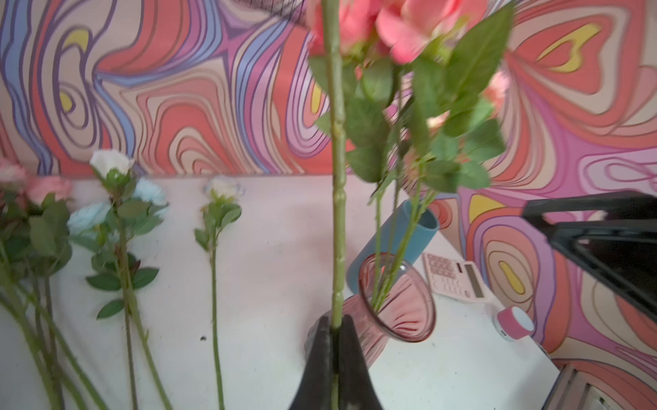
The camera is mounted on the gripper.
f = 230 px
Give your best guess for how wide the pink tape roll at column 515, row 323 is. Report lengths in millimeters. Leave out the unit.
80
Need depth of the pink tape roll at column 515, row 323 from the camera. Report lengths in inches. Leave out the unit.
21.2
